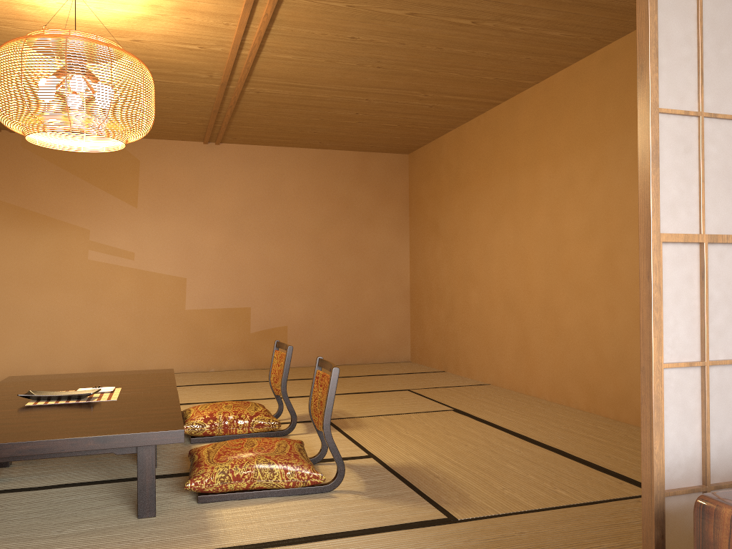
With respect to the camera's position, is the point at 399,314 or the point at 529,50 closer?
the point at 529,50

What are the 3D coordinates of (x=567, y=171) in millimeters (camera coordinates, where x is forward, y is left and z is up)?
(4676, -1485, 856)

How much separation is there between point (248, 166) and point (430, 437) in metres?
4.33

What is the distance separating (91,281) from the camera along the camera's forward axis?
258 inches

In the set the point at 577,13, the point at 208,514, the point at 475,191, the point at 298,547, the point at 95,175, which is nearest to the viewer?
the point at 298,547

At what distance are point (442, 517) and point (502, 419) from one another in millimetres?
1912

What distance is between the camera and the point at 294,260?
23.6ft

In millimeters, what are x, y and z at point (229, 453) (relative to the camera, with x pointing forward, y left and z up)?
(2815, 605, -739)

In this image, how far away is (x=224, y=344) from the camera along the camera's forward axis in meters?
6.96

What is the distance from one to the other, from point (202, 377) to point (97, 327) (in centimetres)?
124

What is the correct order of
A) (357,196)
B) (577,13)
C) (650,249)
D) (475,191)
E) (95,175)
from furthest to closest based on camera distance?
(357,196)
(95,175)
(475,191)
(577,13)
(650,249)

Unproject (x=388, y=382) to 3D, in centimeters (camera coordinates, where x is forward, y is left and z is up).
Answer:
(596, -21, -90)

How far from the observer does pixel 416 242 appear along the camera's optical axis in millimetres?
7435

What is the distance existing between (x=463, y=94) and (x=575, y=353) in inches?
91.1

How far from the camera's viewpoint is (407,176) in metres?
7.64

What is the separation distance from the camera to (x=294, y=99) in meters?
5.37

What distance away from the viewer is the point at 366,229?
7.47 metres

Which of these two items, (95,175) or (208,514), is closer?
(208,514)

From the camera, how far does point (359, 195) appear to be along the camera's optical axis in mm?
7453

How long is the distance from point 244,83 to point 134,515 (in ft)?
11.5

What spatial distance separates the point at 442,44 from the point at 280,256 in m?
3.53

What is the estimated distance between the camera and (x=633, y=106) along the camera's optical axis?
402 cm

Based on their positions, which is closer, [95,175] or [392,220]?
[95,175]
